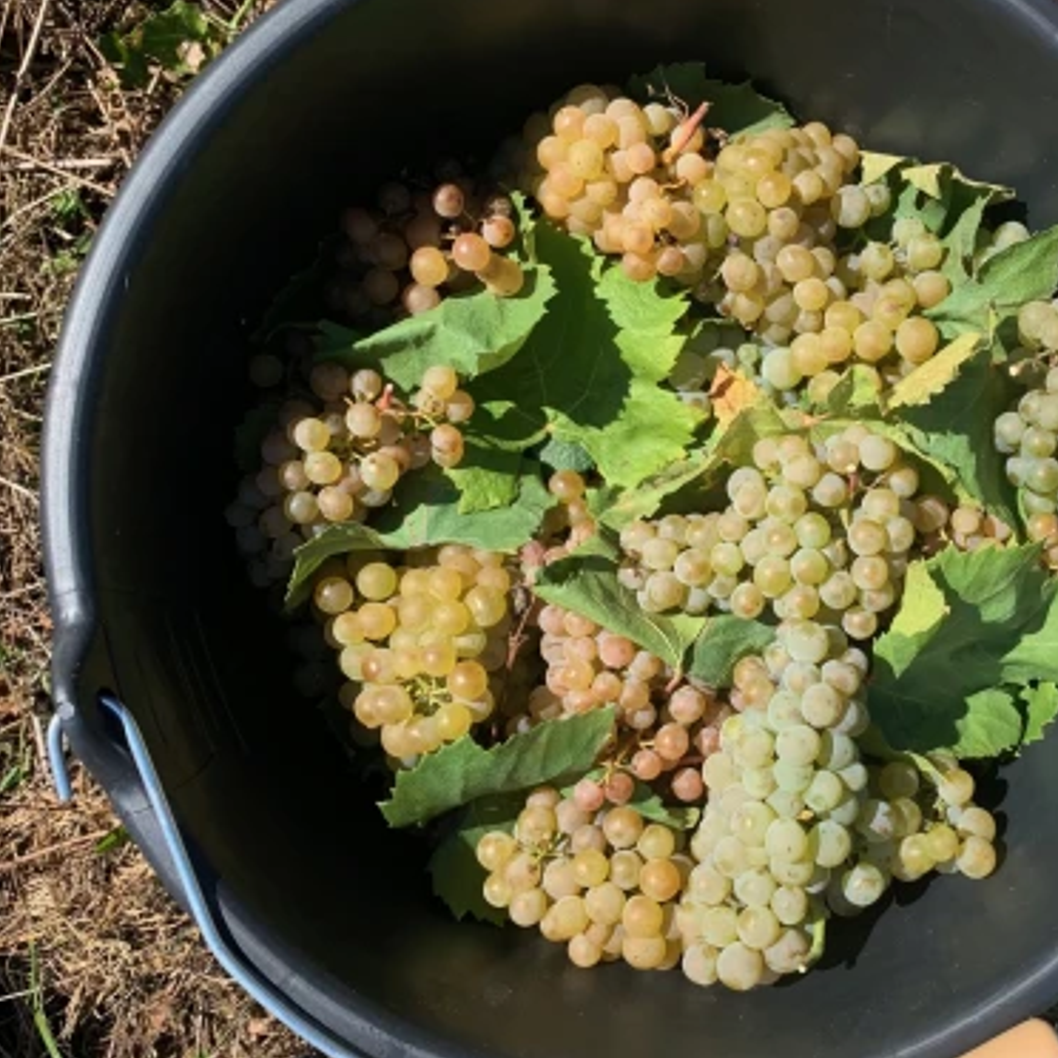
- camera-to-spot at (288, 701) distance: 28.5 in
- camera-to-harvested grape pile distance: 27.4 in
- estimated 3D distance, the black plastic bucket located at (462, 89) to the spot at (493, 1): 1.6 in
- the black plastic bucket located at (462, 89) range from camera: 27.9 in
